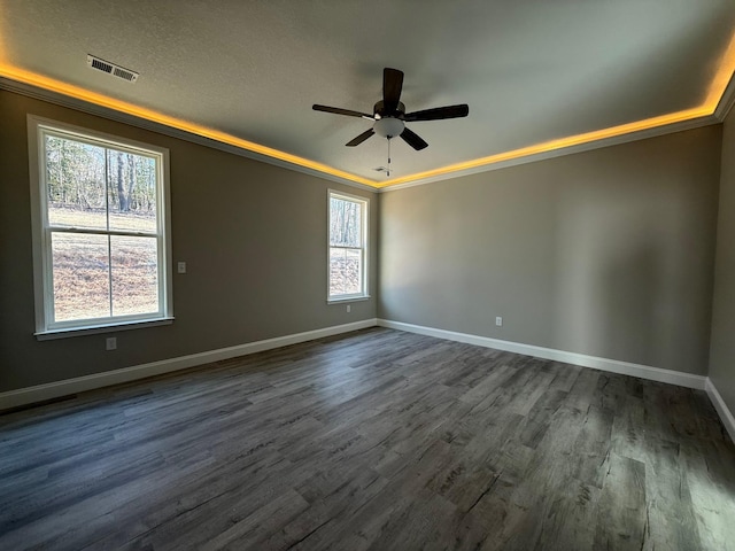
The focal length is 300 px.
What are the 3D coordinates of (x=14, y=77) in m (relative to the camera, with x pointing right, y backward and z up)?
(-2.94, -2.46, 1.65)

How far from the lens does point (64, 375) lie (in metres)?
2.79

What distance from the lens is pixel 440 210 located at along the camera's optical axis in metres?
4.98

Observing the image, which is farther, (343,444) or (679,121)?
(679,121)

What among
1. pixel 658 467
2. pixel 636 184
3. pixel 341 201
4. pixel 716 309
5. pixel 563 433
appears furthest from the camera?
pixel 341 201

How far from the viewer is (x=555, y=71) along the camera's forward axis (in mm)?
2338

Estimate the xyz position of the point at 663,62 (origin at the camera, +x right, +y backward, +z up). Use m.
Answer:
(2.20, -2.20, 1.58)

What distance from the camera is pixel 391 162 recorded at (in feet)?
14.7

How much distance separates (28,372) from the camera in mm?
2625

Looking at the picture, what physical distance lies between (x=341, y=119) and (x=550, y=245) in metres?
3.06

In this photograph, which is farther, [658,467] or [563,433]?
[563,433]

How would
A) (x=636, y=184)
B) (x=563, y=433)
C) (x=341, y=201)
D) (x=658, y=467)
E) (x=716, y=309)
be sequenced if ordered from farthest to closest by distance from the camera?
1. (x=341, y=201)
2. (x=636, y=184)
3. (x=716, y=309)
4. (x=563, y=433)
5. (x=658, y=467)

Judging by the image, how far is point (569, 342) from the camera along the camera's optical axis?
3.79 metres

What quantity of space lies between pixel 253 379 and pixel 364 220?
3537 mm

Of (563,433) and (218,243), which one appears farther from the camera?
(218,243)

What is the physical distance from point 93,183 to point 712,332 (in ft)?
20.6

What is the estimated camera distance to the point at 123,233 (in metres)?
3.10

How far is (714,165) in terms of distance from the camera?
2.96 m

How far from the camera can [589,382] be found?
10.5 ft

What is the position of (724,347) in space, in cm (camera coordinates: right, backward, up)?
(305, -254, -61)

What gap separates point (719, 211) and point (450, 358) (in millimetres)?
3067

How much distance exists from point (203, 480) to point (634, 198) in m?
4.76

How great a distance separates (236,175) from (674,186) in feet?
16.5
